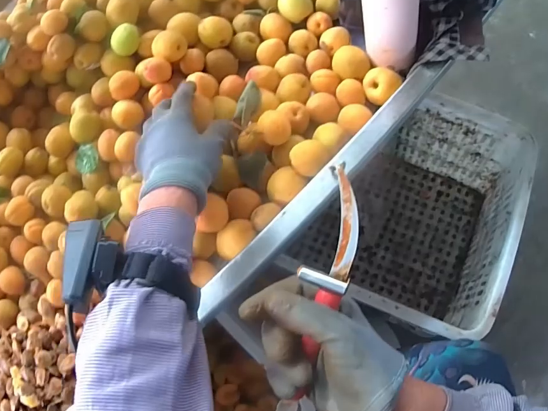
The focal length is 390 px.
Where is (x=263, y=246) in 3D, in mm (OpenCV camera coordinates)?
(-10, 40, 384)

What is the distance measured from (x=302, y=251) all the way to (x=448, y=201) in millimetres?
342

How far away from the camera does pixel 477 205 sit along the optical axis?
2.609ft

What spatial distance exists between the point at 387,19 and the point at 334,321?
0.306m

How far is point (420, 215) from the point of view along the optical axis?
809mm

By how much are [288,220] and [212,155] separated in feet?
0.324

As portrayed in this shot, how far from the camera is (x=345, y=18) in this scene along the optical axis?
0.471 m

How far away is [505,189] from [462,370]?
0.425 meters

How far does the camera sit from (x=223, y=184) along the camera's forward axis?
16.97 inches

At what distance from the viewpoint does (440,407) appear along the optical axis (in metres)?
0.237

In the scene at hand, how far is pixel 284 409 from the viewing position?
0.916 feet

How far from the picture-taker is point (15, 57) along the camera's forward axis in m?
0.478

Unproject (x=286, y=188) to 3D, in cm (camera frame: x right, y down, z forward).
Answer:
(1.4, -1.8, 41.3)

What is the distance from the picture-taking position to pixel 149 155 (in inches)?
14.00

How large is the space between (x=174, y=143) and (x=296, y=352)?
20.9 centimetres

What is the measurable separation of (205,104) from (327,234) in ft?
1.545

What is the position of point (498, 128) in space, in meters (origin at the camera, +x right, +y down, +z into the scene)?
(0.381, -0.123, 0.573)

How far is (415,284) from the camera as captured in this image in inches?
30.13
